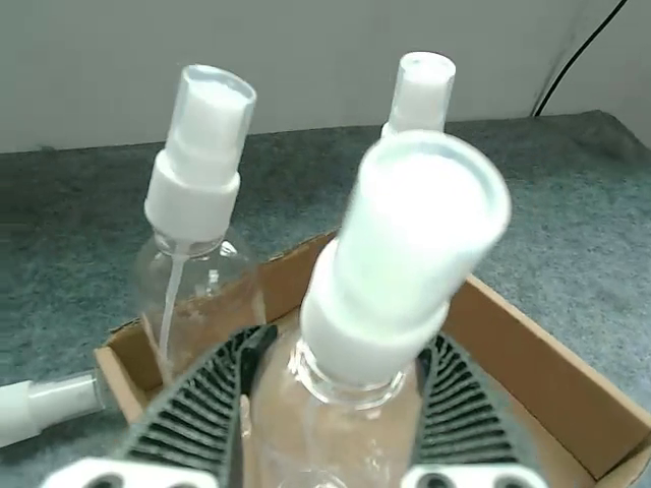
- distance from camera to the spot at pixel (x=222, y=39): 32.2 centimetres
- lens-to-cardboard box located at (x=529, y=351) distance: 20.5 centimetres
- the cardboard box located at (x=529, y=351) distance from the spot at pixel (x=222, y=39): 27.9 centimetres
